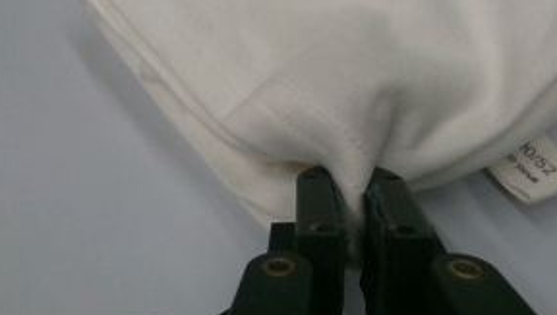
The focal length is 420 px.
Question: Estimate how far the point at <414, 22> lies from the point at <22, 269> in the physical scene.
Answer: 5.2 inches.

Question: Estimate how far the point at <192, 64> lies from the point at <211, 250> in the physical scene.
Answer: 2.4 inches.

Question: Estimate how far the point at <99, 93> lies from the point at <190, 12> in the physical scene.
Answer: 3.0 inches.

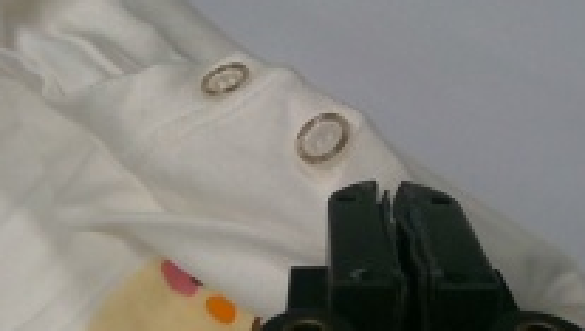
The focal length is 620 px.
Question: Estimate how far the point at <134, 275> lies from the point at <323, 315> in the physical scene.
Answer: 6.1 inches.

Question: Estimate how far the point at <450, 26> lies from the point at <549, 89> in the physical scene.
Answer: 2.1 inches.

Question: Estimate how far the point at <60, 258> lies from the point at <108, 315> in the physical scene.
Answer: 1.3 inches.

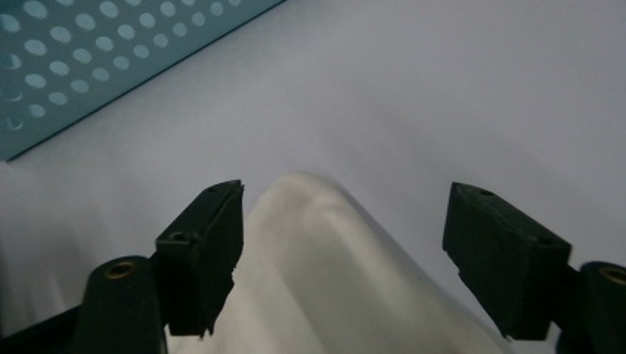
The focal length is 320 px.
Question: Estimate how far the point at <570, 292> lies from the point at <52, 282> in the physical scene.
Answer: 8.7 inches.

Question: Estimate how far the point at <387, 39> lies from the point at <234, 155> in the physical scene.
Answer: 5.2 inches.

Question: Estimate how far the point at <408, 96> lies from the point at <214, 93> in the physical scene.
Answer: 5.0 inches.

